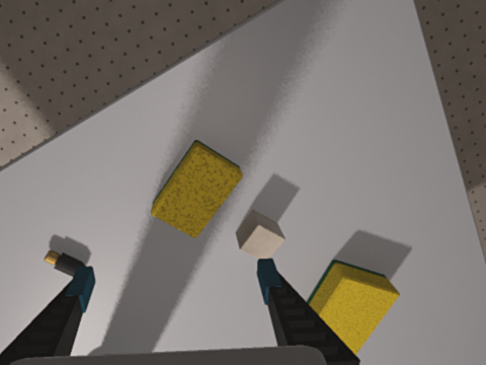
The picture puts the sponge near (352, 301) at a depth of 40.1 cm.
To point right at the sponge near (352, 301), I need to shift 18.9 cm to the right and 18.2 cm down.
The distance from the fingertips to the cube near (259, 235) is 20.2 cm.
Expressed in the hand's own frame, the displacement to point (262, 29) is 7.4 cm to the right, 9.7 cm up and 20.5 cm forward.
